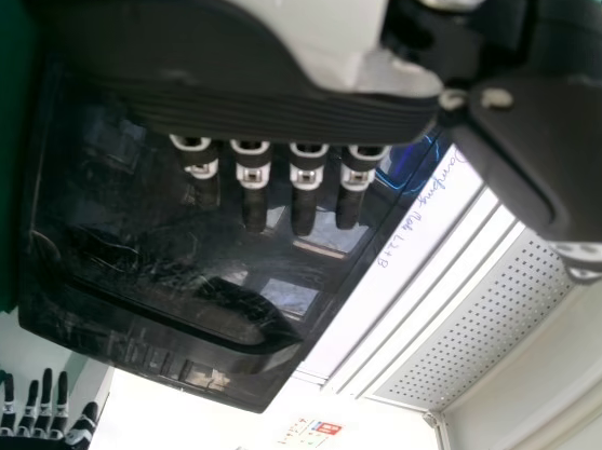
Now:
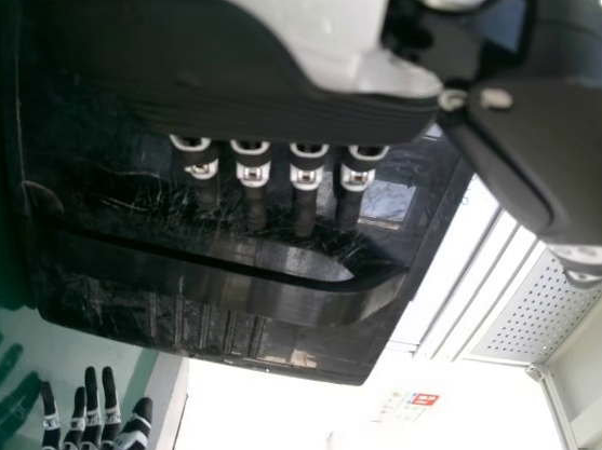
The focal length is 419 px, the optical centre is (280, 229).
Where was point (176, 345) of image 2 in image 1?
[125, 364]
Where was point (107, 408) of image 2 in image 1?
[58, 404]
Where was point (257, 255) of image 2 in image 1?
[197, 317]
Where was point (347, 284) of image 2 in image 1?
[256, 347]
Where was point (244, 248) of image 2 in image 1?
[188, 311]
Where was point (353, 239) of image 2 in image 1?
[268, 314]
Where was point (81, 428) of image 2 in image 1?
[33, 416]
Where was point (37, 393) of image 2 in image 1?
[0, 382]
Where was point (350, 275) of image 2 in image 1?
[261, 339]
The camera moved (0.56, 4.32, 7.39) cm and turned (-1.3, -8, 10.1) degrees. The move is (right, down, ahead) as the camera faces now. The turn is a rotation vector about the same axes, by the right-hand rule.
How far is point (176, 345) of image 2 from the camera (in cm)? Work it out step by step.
In image 1: (125, 364)
Lens distortion: too large to triangulate
Estimated depth ≈ 24.1 cm
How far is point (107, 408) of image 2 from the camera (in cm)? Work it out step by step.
In image 1: (58, 404)
Lens distortion: too large to triangulate
Estimated depth ≈ 27.6 cm
